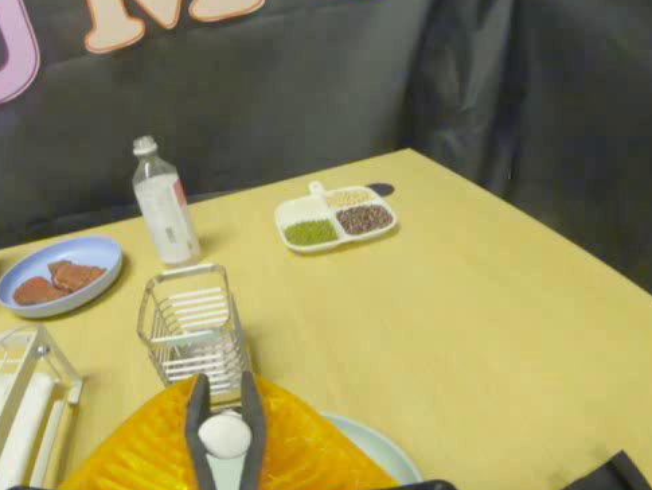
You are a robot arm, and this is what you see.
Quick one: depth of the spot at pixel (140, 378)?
40.5 centimeters

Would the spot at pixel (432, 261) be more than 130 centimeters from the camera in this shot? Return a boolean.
false

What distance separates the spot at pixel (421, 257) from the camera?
54.8 centimeters

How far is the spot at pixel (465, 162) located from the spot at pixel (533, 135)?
19.9 centimeters

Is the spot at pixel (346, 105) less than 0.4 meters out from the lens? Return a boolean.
false

